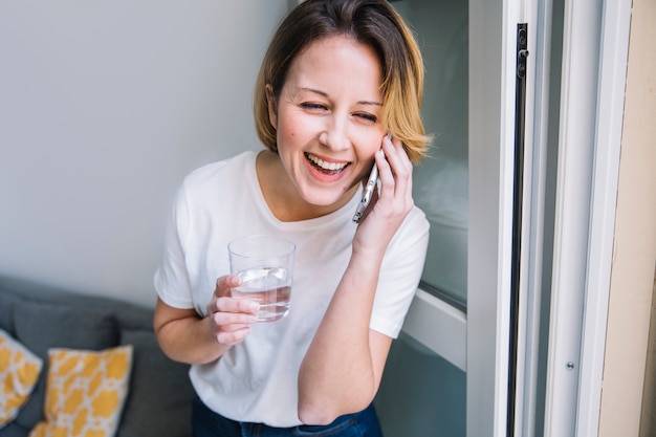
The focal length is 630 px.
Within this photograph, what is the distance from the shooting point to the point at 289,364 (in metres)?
1.18

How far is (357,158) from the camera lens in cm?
105

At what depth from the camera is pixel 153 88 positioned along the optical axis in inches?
80.7

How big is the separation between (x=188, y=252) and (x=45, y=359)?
131 cm

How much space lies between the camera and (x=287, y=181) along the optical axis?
1.19 metres

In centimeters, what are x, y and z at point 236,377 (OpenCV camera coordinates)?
(-18, 31, 122)

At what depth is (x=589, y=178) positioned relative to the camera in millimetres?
900

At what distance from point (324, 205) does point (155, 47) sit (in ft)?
3.66

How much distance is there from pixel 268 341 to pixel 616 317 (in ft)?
1.98

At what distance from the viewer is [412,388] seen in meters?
1.50

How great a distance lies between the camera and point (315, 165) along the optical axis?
1060mm

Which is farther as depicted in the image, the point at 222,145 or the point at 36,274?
the point at 36,274

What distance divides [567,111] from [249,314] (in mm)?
562

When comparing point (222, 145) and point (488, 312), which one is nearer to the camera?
point (488, 312)

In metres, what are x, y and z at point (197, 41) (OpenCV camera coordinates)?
(-0.41, -0.55, 1.95)

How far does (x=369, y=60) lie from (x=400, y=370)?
0.84m

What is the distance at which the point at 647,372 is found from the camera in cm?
105

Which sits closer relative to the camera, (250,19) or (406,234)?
(406,234)

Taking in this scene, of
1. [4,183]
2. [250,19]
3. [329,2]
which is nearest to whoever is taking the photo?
[329,2]

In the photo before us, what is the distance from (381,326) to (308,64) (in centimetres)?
48

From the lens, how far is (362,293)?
3.45 ft

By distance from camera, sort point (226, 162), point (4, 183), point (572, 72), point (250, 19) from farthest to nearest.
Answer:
point (4, 183) > point (250, 19) > point (226, 162) > point (572, 72)

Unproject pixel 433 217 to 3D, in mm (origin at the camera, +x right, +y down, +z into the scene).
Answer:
(225, -2, 1345)
